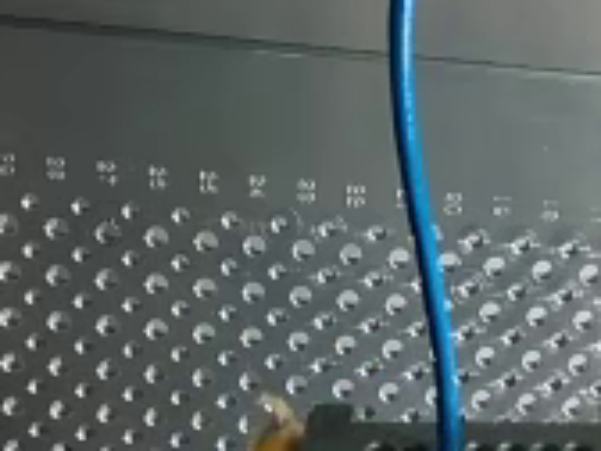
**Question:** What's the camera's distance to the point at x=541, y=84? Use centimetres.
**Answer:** 42.1

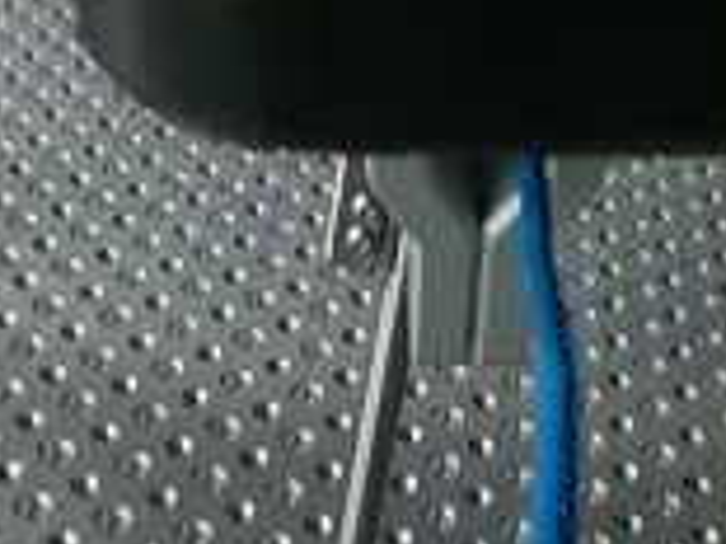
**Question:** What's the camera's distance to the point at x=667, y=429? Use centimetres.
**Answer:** 40.7

